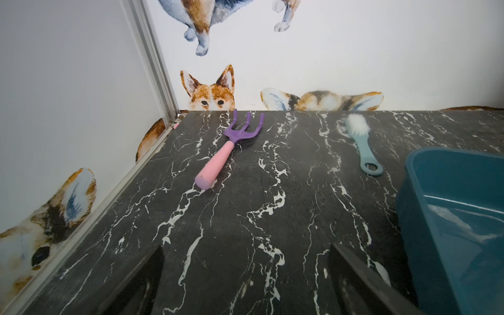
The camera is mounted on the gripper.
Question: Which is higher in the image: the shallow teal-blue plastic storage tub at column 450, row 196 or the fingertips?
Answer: the shallow teal-blue plastic storage tub at column 450, row 196

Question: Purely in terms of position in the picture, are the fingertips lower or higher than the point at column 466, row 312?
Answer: higher

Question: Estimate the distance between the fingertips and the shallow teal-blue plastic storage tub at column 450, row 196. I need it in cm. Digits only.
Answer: 26.8

